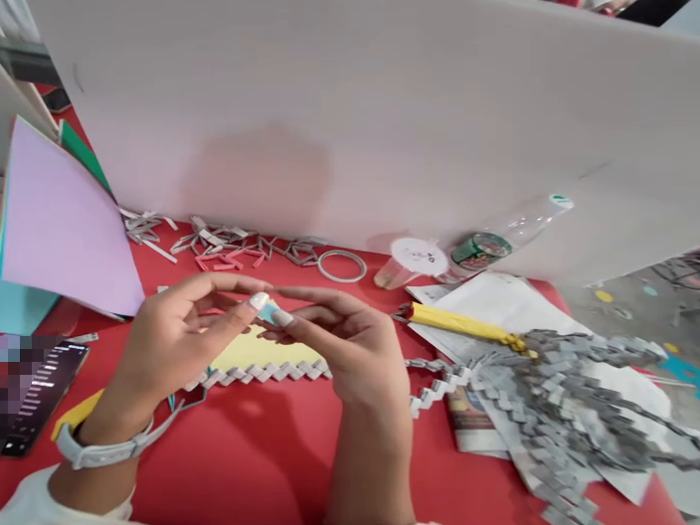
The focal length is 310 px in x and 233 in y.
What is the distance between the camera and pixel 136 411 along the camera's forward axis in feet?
0.486

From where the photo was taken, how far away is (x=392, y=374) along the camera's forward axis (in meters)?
0.209

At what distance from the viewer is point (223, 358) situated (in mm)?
391

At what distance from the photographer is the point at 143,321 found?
157 mm

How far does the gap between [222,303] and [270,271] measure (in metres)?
0.298

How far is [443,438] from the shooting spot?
426mm

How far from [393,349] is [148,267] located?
0.406 meters

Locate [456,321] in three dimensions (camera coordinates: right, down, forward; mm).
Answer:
(158, 124, 534)

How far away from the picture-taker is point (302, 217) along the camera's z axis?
0.530 m

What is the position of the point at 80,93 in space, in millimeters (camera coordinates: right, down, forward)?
(-302, -257, 320)

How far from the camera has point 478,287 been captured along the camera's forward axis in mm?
635

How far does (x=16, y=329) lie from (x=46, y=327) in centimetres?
3.4

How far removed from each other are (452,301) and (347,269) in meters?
0.188

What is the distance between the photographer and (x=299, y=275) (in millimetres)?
533

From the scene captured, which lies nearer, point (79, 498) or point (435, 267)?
point (79, 498)

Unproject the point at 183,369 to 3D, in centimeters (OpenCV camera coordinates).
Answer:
(-9.7, 8.4, 15.9)

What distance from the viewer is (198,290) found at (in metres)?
0.177

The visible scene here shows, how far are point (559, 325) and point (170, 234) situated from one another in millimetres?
720

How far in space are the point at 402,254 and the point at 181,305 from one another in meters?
0.383
